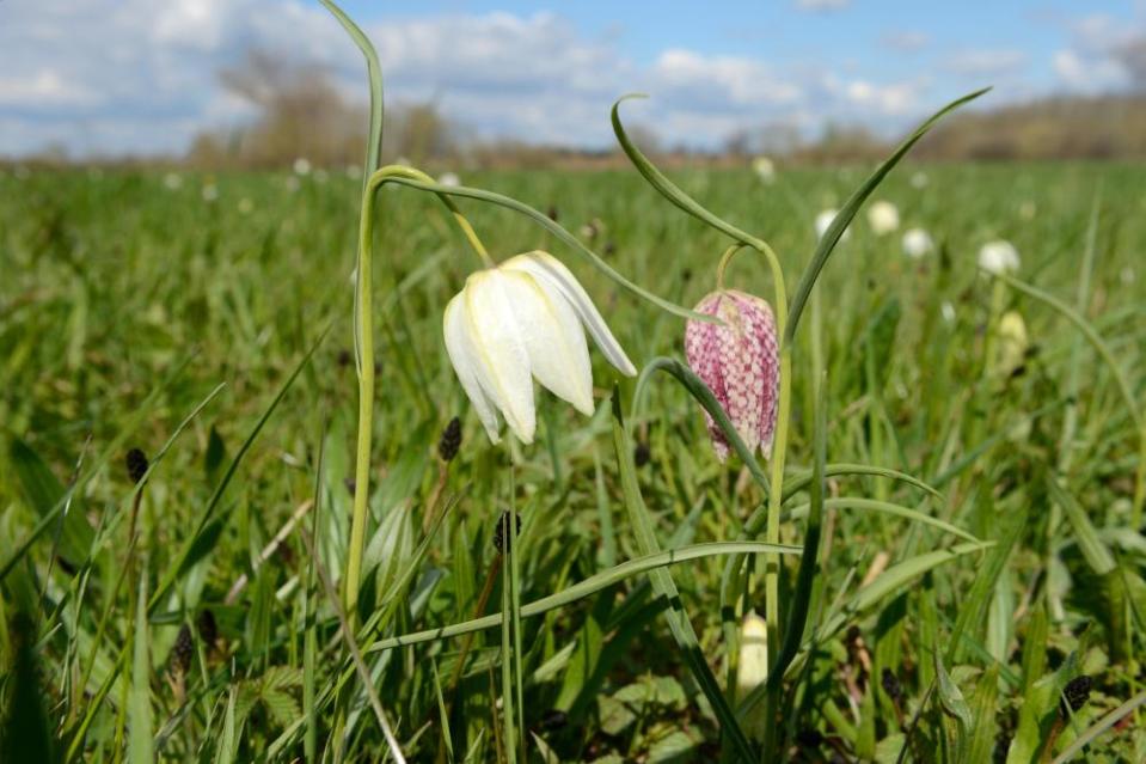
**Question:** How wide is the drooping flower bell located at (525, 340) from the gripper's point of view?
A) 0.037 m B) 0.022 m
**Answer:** A

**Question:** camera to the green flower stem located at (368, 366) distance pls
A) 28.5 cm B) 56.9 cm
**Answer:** A

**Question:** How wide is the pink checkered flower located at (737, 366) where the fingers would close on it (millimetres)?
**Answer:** 19 mm

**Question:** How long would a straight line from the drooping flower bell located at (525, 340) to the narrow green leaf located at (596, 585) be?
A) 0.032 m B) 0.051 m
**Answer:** B

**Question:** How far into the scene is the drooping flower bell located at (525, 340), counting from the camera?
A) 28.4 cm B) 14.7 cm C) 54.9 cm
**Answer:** A

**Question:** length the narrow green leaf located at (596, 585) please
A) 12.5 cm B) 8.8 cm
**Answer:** B

